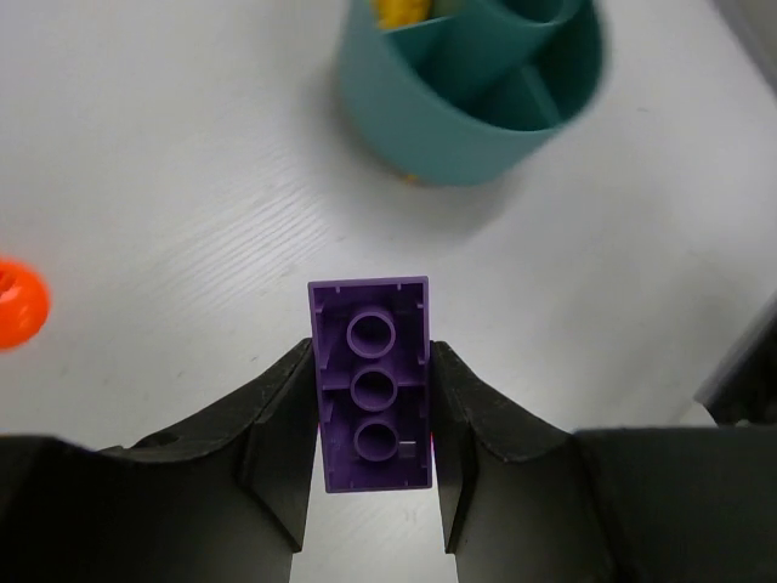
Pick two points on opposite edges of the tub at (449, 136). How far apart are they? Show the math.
Physical size ≈ 14.8 cm
Opposite edges: (340, 92), (595, 92)
Apparent size = 595 - 340 = 255 px
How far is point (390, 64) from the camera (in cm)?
23.0
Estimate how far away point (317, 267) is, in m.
0.290
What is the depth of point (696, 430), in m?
0.034
